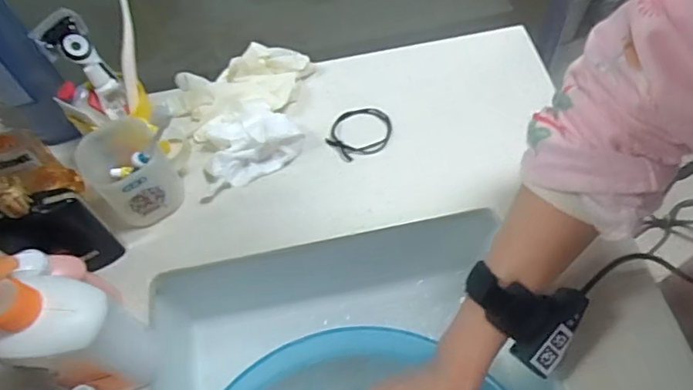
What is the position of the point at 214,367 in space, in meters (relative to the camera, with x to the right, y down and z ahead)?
(-0.151, 0.196, 0.611)

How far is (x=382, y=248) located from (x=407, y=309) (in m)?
0.077

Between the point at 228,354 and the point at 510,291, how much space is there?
362 millimetres

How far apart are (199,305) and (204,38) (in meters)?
0.329

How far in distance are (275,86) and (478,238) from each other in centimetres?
28.3

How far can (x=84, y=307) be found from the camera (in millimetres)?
366

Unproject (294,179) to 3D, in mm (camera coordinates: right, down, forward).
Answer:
(-54, -16, 554)

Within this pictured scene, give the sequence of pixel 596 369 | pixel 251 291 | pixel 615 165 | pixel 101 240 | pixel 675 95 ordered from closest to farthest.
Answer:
1. pixel 675 95
2. pixel 615 165
3. pixel 596 369
4. pixel 101 240
5. pixel 251 291

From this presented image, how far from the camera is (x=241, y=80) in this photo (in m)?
0.595

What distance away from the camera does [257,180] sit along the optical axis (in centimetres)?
55.6

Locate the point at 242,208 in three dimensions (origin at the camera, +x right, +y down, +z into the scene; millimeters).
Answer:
(-105, 14, 542)

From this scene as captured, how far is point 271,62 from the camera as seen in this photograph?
60.0cm

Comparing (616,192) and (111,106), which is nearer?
(616,192)

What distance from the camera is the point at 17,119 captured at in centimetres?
56.6

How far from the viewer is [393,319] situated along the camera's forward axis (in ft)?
2.058

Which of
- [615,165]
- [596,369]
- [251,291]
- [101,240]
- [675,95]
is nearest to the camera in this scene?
[675,95]

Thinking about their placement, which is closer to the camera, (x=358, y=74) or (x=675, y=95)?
(x=675, y=95)

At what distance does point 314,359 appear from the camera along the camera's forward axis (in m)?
0.494

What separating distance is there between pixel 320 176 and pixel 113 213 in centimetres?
20.5

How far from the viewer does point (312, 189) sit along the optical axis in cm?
54.7

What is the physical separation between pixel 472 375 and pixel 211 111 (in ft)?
1.260

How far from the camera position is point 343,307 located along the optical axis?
0.630 metres

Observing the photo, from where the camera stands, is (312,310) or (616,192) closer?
(616,192)
